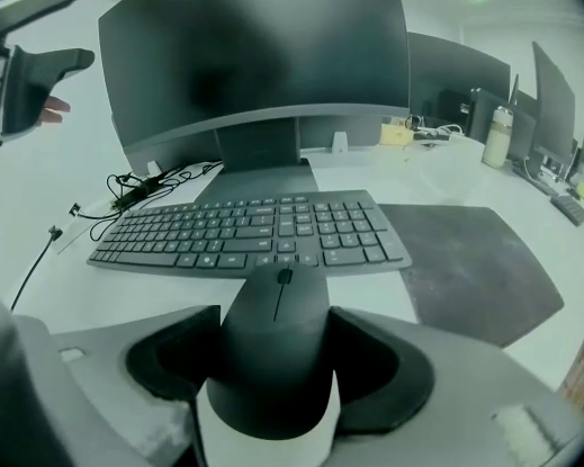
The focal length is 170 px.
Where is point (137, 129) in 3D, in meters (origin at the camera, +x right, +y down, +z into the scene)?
(-0.283, -0.192, 0.209)

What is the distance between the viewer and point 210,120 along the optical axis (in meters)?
0.22

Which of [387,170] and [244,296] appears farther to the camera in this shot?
[387,170]

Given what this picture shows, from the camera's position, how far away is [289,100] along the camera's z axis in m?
0.21

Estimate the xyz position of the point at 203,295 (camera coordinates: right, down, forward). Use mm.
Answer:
(-80, 58, 139)

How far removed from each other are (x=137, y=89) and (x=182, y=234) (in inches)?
11.16

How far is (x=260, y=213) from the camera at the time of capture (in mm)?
205

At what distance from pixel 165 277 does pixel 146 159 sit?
50.9 centimetres

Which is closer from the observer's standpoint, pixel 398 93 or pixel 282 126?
pixel 398 93

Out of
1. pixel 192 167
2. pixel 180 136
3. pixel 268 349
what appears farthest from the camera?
pixel 192 167

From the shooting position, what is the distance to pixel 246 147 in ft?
1.05

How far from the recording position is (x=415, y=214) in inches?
8.46

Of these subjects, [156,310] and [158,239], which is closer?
[156,310]

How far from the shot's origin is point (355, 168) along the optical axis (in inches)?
13.91

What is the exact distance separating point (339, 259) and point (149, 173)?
638 mm

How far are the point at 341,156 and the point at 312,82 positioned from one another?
9.35 inches

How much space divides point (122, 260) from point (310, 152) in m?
0.48

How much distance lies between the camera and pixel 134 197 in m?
0.30

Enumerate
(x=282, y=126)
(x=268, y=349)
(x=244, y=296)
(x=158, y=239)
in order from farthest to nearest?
(x=282, y=126) → (x=158, y=239) → (x=244, y=296) → (x=268, y=349)

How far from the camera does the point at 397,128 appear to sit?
18.72 inches

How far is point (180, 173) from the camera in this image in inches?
16.27

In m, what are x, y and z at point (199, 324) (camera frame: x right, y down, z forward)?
(-0.050, 0.052, 0.081)

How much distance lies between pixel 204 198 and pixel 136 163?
1.405 feet
